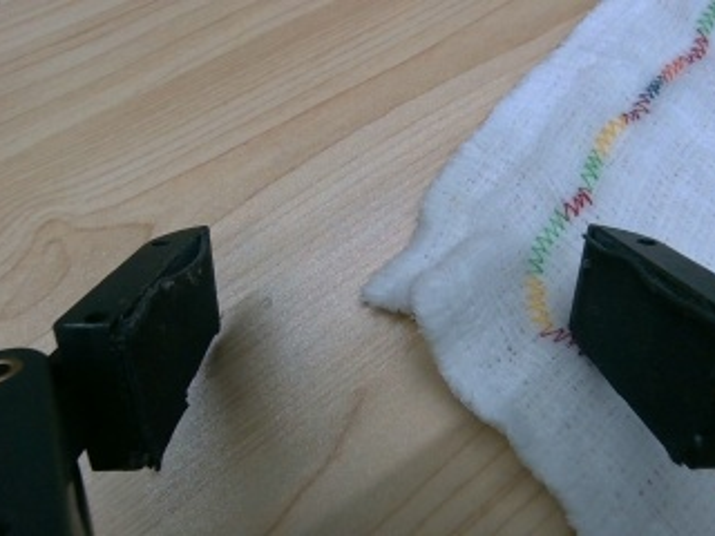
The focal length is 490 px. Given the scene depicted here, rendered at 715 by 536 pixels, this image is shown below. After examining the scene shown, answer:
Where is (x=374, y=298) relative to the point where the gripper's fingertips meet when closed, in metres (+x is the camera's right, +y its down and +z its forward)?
(-0.002, 0.011, -0.001)

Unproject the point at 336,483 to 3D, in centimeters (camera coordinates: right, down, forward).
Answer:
(-0.4, 4.1, 9.3)

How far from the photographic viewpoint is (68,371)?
6.3cm

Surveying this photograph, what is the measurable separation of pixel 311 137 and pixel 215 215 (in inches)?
1.29

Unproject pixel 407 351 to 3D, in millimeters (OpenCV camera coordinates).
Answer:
(11, 18, 103)

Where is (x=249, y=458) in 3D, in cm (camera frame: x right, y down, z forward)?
(-2.1, 3.7, 9.5)

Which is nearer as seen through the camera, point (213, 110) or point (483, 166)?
point (483, 166)

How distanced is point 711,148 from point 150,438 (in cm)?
13.4

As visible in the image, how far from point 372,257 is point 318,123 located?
43 millimetres

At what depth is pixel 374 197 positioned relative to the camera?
12.0 centimetres

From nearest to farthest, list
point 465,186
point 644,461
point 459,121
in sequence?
point 644,461, point 465,186, point 459,121

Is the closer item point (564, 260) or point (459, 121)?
point (564, 260)

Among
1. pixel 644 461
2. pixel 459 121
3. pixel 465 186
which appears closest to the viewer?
pixel 644 461

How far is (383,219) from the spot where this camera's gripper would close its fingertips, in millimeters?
12

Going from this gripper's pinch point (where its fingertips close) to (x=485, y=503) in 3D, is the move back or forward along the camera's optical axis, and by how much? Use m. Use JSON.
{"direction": "back", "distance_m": 0.017}

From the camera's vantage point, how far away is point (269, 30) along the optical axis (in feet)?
0.479

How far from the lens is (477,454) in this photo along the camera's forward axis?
0.094 meters

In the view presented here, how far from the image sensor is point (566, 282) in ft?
0.323

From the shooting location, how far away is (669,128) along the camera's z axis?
11.6 centimetres

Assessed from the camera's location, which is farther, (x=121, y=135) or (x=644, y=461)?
(x=121, y=135)

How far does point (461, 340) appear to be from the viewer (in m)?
0.092

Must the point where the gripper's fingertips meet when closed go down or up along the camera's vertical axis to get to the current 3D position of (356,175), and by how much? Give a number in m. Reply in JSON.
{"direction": "up", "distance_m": 0.019}

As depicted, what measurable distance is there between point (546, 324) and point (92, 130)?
0.409 ft

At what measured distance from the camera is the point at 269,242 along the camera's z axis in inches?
4.53

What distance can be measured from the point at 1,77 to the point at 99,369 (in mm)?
126

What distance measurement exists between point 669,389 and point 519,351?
0.026m

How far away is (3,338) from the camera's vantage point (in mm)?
107
